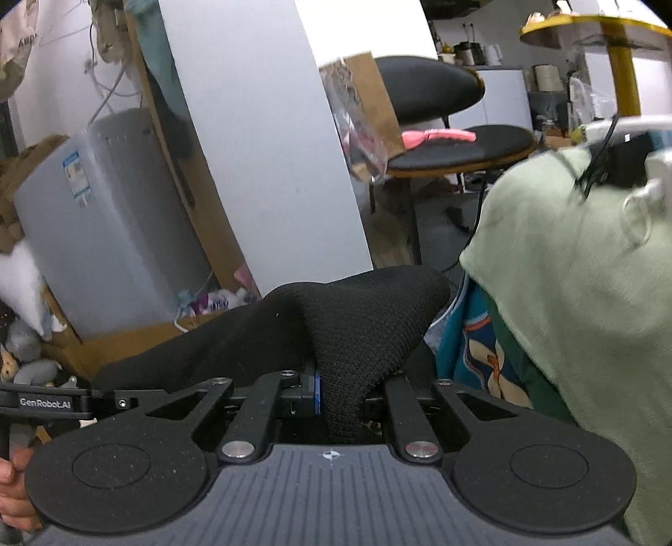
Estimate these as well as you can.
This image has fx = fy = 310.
Q1. Tell me the distance between the camera and the white pillar at (269, 143).
A1. 46.8 centimeters

Q2. Could you figure out which of the pale green blanket at (567, 294) and the point at (278, 278) is farther away?
A2. the point at (278, 278)

Q3. Would you say the point at (202, 299) or the point at (231, 80) is farther from the camera?
A3. the point at (202, 299)

Q4. Looking at this photo, what's the depth of the point at (594, 227)?
A4. 15.9 centimeters

Q5. Is the point at (200, 77) in excess of 90 centimeters from the lens?
A5. no

